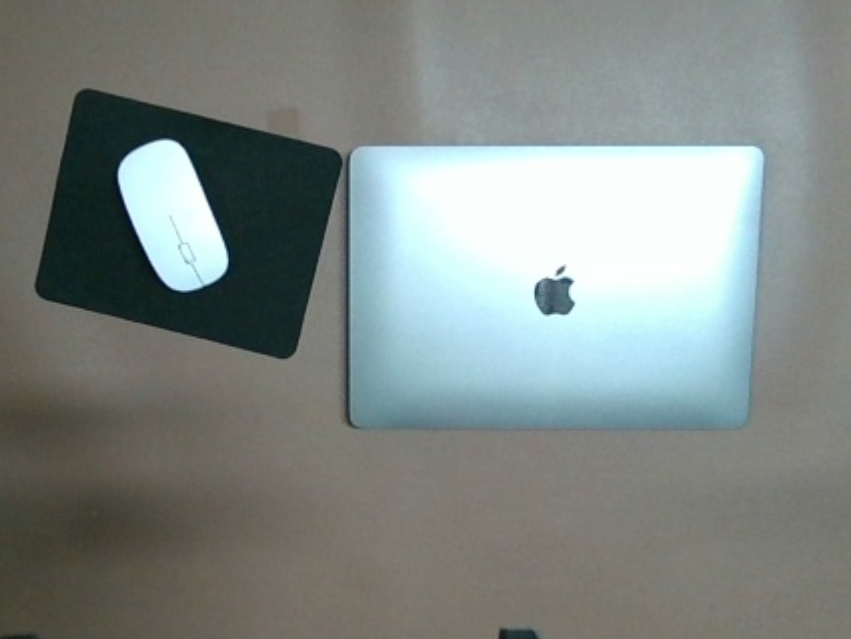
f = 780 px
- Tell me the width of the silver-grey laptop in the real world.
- ~209 mm
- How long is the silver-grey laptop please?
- ~301 mm
